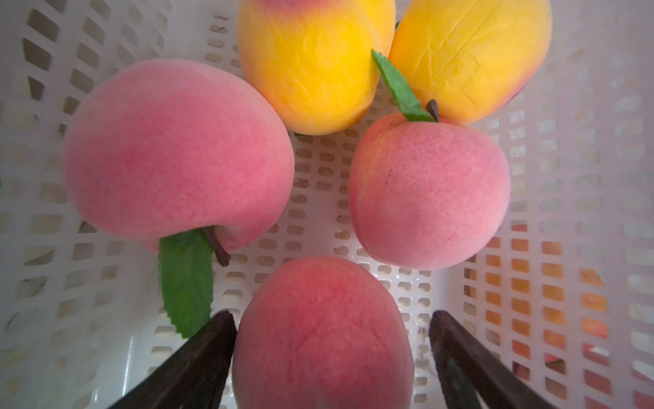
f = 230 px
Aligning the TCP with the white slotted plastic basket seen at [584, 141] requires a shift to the right.
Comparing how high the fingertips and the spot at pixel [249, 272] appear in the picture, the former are lower.
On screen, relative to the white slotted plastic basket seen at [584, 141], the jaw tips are lower.
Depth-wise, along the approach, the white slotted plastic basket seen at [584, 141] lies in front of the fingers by 0.05 m.
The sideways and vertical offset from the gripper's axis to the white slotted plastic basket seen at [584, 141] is 0.13 m right and 0.06 m up.
